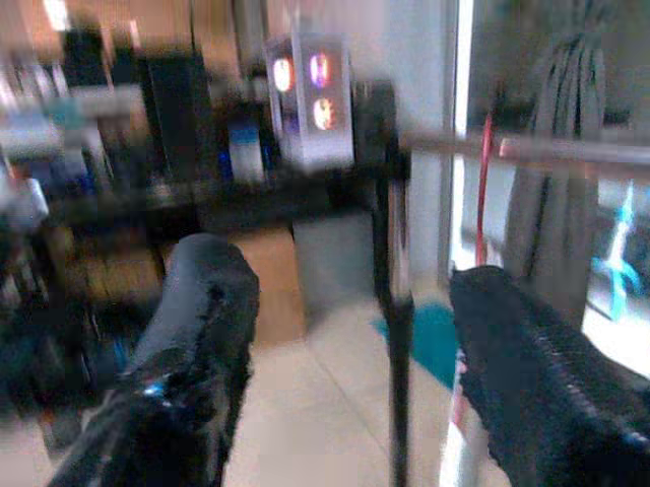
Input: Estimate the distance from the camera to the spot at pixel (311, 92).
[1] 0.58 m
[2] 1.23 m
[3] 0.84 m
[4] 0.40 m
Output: [2]
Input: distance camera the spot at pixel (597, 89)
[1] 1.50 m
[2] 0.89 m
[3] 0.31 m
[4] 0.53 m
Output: [2]
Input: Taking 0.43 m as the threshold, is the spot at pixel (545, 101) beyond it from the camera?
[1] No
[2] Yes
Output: [2]
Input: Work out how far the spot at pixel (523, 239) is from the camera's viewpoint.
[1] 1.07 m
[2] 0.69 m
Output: [1]
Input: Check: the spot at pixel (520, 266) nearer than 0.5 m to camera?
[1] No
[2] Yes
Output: [1]
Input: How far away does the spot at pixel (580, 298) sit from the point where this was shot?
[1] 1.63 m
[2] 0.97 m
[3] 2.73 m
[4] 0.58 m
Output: [2]
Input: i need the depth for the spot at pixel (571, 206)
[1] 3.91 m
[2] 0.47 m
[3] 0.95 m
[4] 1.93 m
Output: [3]
